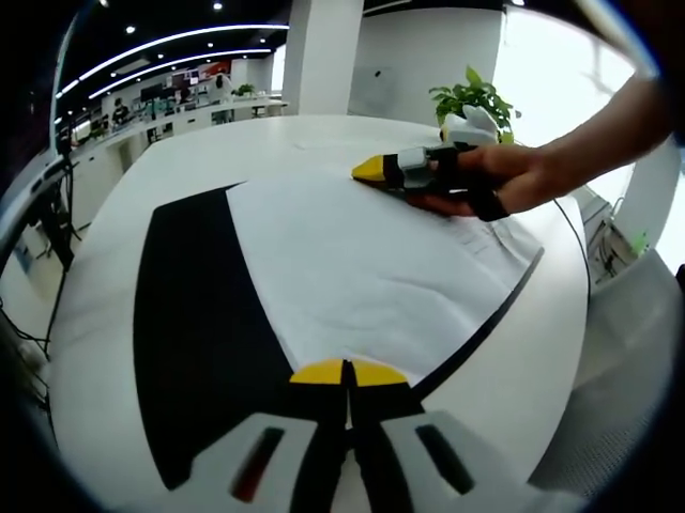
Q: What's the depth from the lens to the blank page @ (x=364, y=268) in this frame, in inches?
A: Approximately 7.0 in.
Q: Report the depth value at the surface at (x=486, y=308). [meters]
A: Maybe 0.156 m.
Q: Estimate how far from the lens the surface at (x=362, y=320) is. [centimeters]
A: It's 14.4 cm away.
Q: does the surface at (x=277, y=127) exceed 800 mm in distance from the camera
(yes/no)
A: No
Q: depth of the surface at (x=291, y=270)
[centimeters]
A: 17.1 cm or so.
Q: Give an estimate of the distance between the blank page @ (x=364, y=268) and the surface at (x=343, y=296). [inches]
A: Close to 1.3 in.
